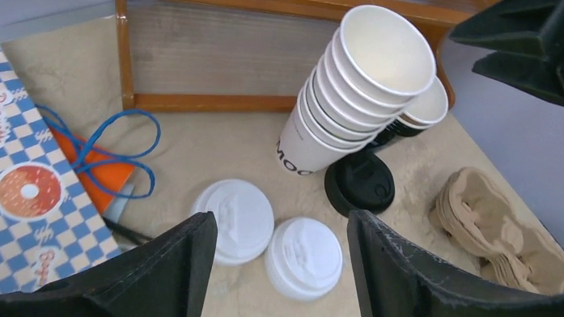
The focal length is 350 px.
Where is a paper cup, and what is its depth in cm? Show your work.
Pixel: (388, 61)
Opposite edges: (341, 22), (426, 88)
Apparent size = √((426 - 341)² + (88 - 22)²) = 108 px
True size ≈ 8.7 cm
Depth = focal length × true size / apparent size = 350 × 8.7 / 108 = 28.2 cm
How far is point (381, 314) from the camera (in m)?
0.099
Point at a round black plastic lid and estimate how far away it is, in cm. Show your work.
Pixel: (359, 179)
Opposite edges: (325, 189), (393, 179)
Apparent size = √((393 - 325)² + (189 - 179)²) = 69 px
True size ≈ 8.8 cm
Depth = focal length × true size / apparent size = 350 × 8.8 / 69 = 44.6 cm
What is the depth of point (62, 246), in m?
0.286
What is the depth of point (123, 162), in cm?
33.8
